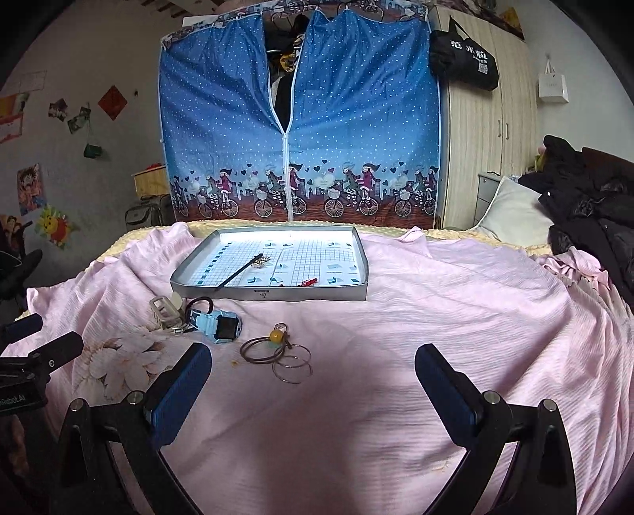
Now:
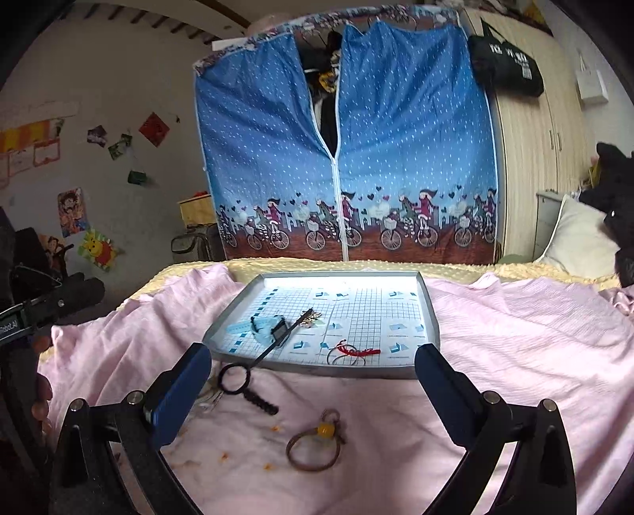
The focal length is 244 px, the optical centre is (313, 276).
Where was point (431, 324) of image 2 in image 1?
[363, 265]
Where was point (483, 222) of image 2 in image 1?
[423, 196]
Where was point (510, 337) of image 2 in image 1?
[432, 275]
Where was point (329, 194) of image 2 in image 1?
[278, 165]
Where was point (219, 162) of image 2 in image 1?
[176, 134]
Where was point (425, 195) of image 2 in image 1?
[368, 169]
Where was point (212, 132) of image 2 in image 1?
[172, 105]
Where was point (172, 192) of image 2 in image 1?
[125, 166]
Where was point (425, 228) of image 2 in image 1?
[366, 198]
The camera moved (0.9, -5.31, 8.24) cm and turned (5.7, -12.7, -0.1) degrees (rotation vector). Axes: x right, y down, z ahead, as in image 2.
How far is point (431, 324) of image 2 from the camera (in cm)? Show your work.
Same point in image 1: (363, 265)
Lens distortion: too large to triangulate
Depth by eye: about 32.8 cm
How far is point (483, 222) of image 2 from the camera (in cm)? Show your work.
Same point in image 1: (423, 196)
Lens distortion: too large to triangulate
Depth by eye: about 92.4 cm
